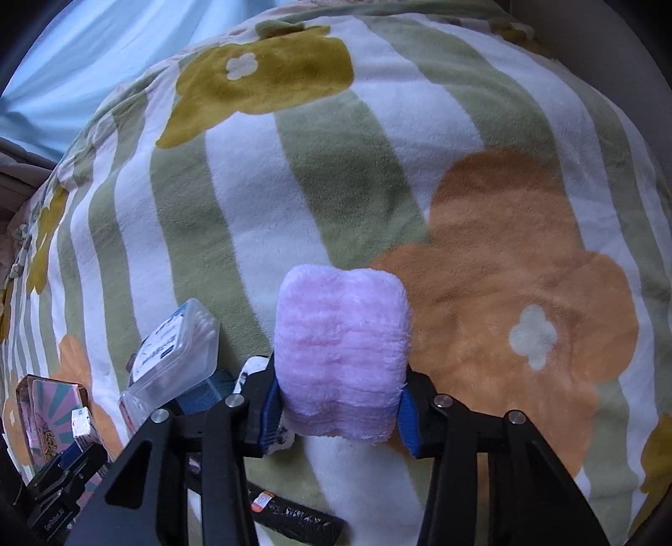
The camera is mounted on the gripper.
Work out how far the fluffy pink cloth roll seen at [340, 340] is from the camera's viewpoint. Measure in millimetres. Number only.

87

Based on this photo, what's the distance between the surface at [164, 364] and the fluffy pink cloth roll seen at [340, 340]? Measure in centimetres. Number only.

12.8

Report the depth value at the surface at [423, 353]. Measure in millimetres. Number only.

163

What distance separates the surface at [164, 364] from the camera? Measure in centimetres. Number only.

13.5

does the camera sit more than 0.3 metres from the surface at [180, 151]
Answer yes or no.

no

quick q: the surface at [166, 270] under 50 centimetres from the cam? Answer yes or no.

yes

